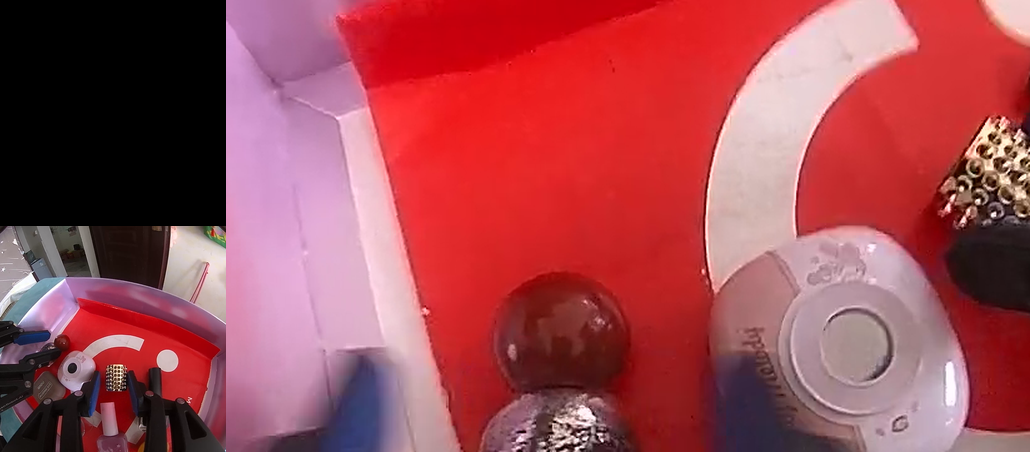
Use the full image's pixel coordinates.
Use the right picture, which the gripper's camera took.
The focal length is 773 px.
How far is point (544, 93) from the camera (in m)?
0.179
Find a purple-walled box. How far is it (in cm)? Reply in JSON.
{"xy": [258, 151], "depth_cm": 16.5}
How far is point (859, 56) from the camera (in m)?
0.174
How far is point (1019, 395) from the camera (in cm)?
13.4
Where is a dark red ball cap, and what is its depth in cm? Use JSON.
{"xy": [562, 331], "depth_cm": 13.3}
